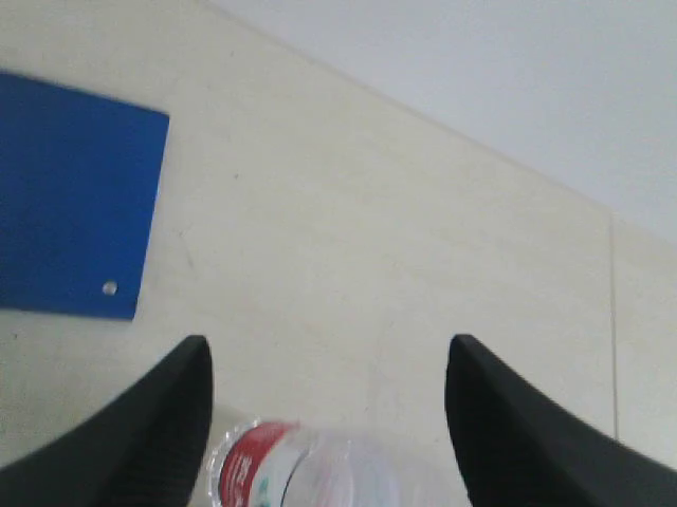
At what distance from the camera does the spot at (417, 169) appear?
[1] 0.745 m [2] 0.493 m
[2] 0.493 m
Compute the depth of the spot at (436, 426) in camera coordinates.
[1] 0.409 m [2] 0.154 m [3] 0.095 m [4] 0.251 m
[1] 0.409 m
From where this photo was taken, how far away is the spot at (47, 467)?
[1] 0.068 m [2] 0.013 m [3] 0.022 m [4] 0.039 m
[1] 0.068 m
depth from camera for the spot at (203, 151)
[1] 0.411 m [2] 0.599 m
[1] 0.411 m
How far is the spot at (365, 119) from me, looking through this camera?
[1] 0.488 m [2] 3.814 m [3] 0.969 m [4] 1.922 m
[1] 0.488 m
What is the Euclidean distance between the spot at (47, 467) and the spot at (203, 151)?
[1] 0.361 m [2] 1.686 m [3] 0.781 m
[1] 0.361 m
need distance the spot at (604, 288) to the spot at (365, 119)
[1] 0.065 m [2] 0.648 m [3] 0.140 m [4] 0.301 m
[4] 0.301 m
How far does the spot at (422, 174) lie from the point of view of this shot?
[1] 0.259 m [2] 0.494 m [3] 0.136 m
[2] 0.494 m
